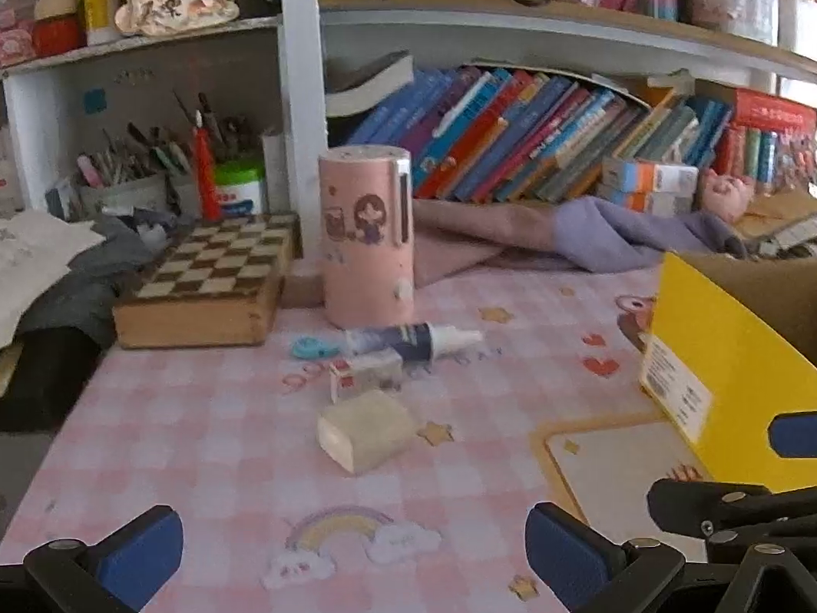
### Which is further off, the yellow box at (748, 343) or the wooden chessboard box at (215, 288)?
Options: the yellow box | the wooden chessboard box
the wooden chessboard box

